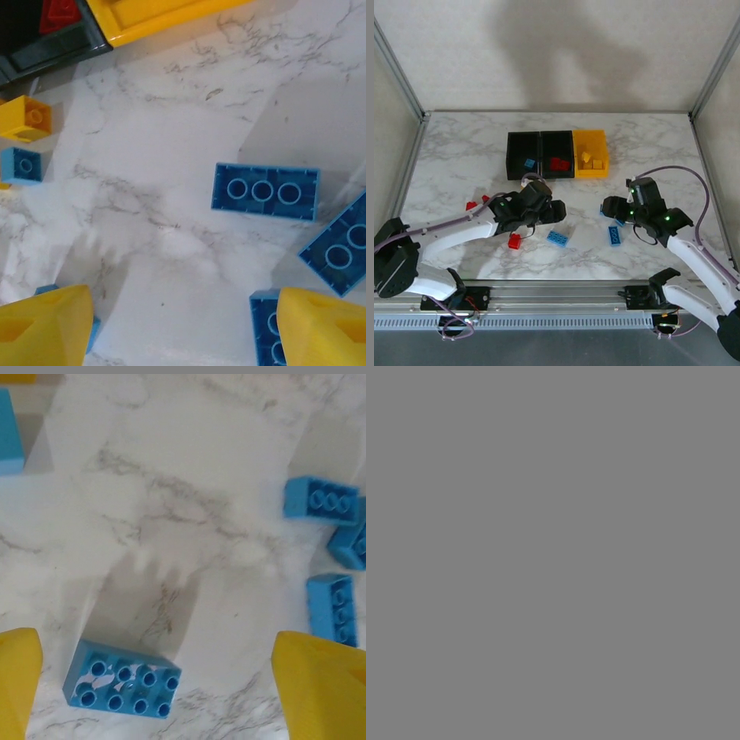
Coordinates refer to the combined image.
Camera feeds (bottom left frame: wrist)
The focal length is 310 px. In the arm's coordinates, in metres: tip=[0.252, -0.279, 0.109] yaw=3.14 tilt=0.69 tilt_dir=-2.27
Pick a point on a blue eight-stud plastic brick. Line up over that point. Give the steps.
Blue eight-stud plastic brick: pixel (123, 679)
Where the gripper would land: (81, 597)
Error right in the picture ≈ 0.018 m
Error up in the picture ≈ -0.043 m
Picture right, in the arm's axes = (cos(yaw), sin(yaw)) = (cos(3.14), sin(3.14)) = (-1.000, 0.002)
Picture up, in the arm's axes = (-sin(yaw), cos(yaw)) = (-0.002, -1.000)
Move = error right × picture right + error up × picture up = 0.018 × (-1.000, 0.002) + (-0.043) × (-0.002, -1.000) = (-0.018, 0.043) m
Goal = tip + move = (0.252, -0.279) + (-0.018, 0.043) = (0.234, -0.236) m
Length of the move = √((-0.018)² + 0.043²) = 0.047 m
Lined up to begin with (within 0.02 m)? 0.047 ≥ 0.02, so no
